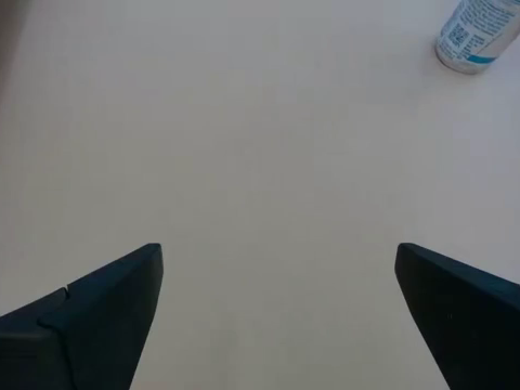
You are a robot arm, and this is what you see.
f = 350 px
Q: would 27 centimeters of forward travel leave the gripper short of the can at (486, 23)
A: no
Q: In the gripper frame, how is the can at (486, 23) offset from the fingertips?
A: right by 17.3 centimeters / up by 9.1 centimeters / forward by 20.1 centimeters
